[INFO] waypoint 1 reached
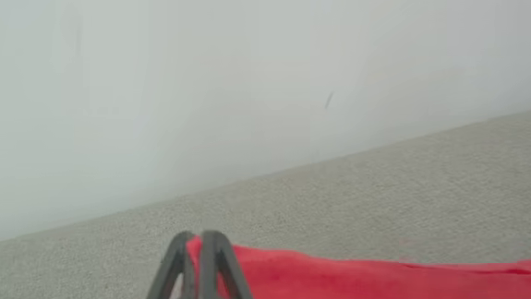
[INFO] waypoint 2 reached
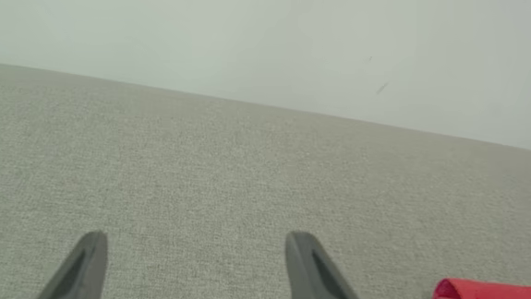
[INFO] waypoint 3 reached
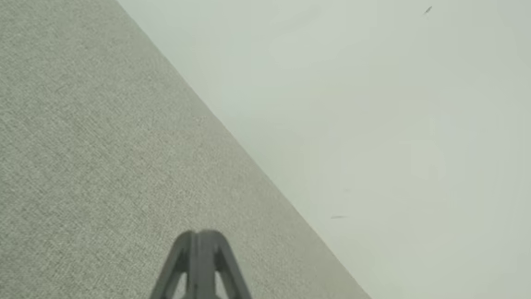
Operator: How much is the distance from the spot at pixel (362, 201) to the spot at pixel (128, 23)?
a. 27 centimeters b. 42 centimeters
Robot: b
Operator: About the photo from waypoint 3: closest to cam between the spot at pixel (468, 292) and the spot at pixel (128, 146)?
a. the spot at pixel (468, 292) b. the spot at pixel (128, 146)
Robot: b
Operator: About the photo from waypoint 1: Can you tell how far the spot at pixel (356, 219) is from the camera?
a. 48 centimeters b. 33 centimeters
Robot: b
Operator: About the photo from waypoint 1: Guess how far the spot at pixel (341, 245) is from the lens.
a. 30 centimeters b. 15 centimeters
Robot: a
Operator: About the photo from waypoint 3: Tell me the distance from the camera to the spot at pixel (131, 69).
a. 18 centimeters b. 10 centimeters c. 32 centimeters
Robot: c
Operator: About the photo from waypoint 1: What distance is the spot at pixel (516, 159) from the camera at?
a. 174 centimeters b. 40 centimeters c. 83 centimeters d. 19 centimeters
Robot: b
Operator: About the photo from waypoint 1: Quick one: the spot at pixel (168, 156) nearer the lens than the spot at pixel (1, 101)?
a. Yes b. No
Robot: b
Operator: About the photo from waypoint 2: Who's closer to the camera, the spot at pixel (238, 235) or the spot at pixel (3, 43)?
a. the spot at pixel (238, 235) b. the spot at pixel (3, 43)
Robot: a
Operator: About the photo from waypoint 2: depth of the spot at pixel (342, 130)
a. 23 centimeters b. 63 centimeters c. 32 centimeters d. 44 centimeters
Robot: d
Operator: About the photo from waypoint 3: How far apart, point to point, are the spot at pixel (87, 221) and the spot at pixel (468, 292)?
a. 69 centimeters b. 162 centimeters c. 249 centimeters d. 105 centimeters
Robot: a
